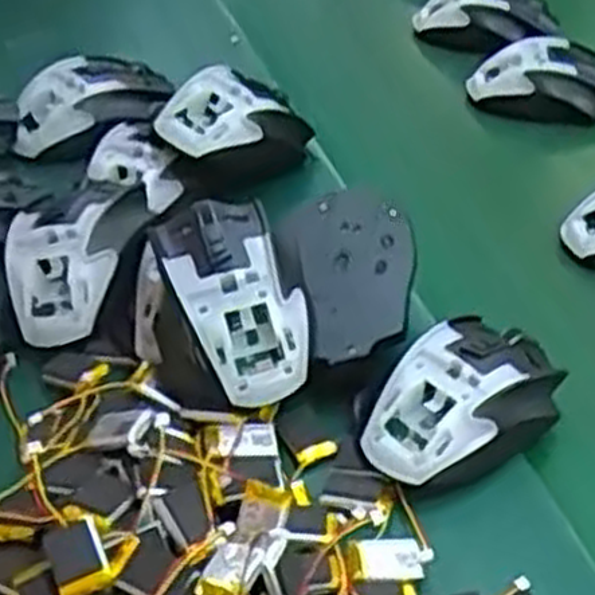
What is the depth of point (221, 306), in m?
0.49
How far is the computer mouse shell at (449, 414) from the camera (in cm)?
50.4
